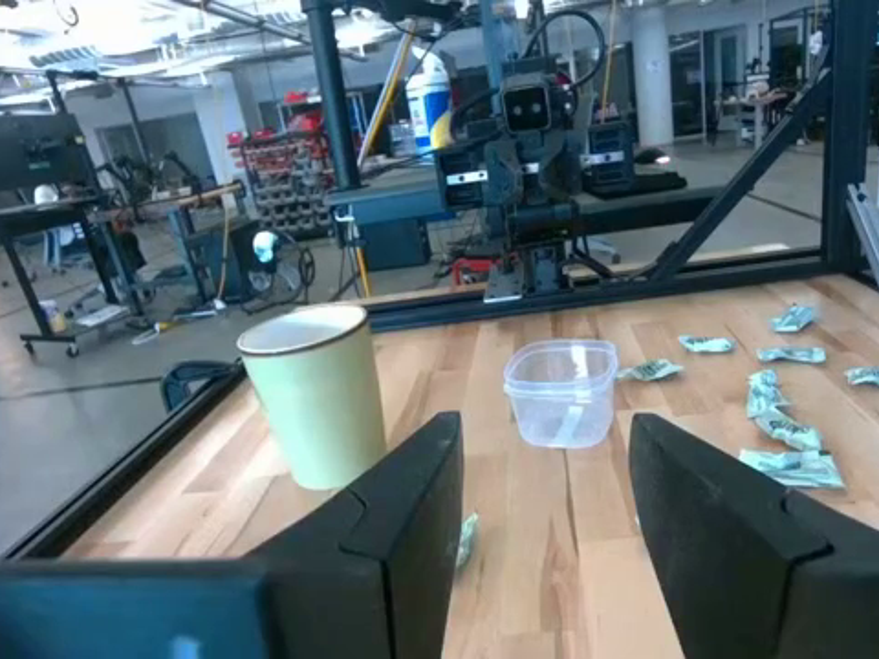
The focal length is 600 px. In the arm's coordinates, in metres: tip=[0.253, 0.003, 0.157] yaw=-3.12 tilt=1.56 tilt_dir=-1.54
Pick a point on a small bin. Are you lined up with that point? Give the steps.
Small bin: pixel (581, 387)
Spot straight below the gripper: below the image
Error right in the image ≈ 0.031 m
Error up in the image ≈ 0.286 m
Image right, in the arm's axes = (cos(yaw), sin(yaw)) = (cos(-3.12), sin(-3.12)) = (-1.000, -0.022)
Image up, in the arm's axes = (-sin(yaw), cos(yaw)) = (0.022, -1.000)
Move = error right × image right + error up × image up = 0.031 × (-1.000, -0.022) + 0.286 × (0.022, -1.000) = (-0.025, -0.287) m
Goal = tip + move = (0.253, 0.003) + (-0.025, -0.287) = (0.228, -0.284) m
Distance to move = √((-0.025)² + (-0.287)²) = 0.288 m
Lined up (within 0.02 m)? 0.288 ≥ 0.02, so no
